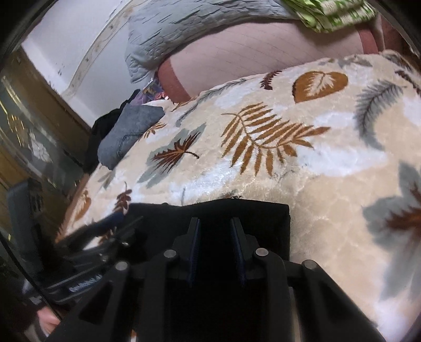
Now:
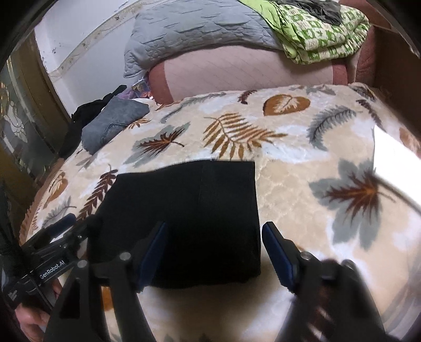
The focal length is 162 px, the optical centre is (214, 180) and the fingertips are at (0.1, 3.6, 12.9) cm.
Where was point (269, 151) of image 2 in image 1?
[308, 161]
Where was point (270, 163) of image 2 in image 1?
[309, 183]
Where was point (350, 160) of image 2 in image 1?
[410, 163]
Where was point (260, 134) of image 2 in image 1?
[293, 133]
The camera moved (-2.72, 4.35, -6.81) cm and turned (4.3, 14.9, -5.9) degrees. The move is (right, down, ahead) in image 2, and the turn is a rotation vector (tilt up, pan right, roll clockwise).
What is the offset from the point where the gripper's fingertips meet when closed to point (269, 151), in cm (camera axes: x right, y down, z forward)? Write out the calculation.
Same point in image 1: (308, 161)
Lens distortion: large, but it has little effect on this depth
Without the rotation = (308, 161) rotated by (-4.3, -14.9, 5.9) degrees = (259, 181)
Shift in y = 181 − 151 = 30 px
Pixels from centre = 181 − 180 = 1 px
Depth = (focal length × move down − pixels from centre × move ahead) / shift = (162 × 4.35 − 1 × (-6.81)) / 30 = (704.7 − (-6.81)) / 30 = 711.51 / 30 = 23.7 cm
Right of the camera ≈ 8.5 cm
Down from the camera ≈ -4.6 cm
Offset = (right, down, depth) − fingertips = (8.5, -4.6, 23.7) − (0.1, 3.6, 12.9) = (8.4, -8.2, 10.8) cm
Would closing now pinch that exact spot? no
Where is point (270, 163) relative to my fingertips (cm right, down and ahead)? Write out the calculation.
Same point in image 1: (309, 183)
Lens distortion: large, but it has little effect on this depth
Without the rotation = (309, 183) rotated by (-4.3, -14.9, 5.9) degrees = (258, 201)
Shift in y = 201 − 163 = 38 px
Pixels from centre = 201 − 180 = 21 px
Depth = (focal length × move down − pixels from centre × move ahead) / shift = (162 × 4.35 − 21 × (-6.81)) / 38 = (704.7 − (-143.01)) / 38 = 847.71 / 38 = 22.3 cm
Right of the camera ≈ 8.0 cm
Down from the camera ≈ -2.4 cm
Offset = (right, down, depth) − fingertips = (8.0, -2.4, 22.3) − (0.1, 3.6, 12.9) = (7.9, -6.0, 9.4) cm
Would closing now pinch that exact spot? no
